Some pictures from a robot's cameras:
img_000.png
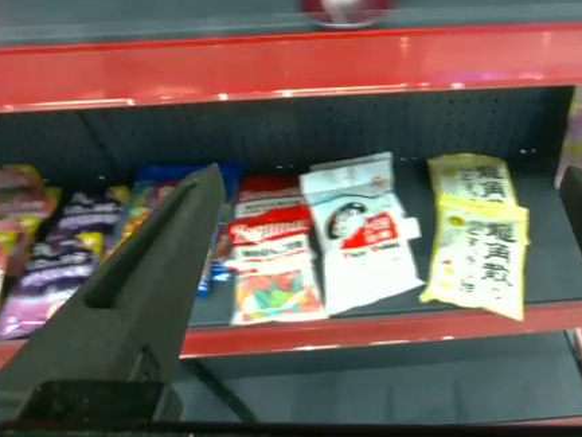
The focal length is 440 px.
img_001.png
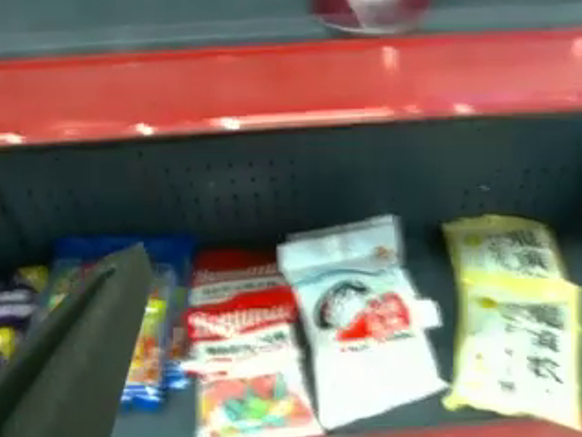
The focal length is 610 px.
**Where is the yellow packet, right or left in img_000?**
right

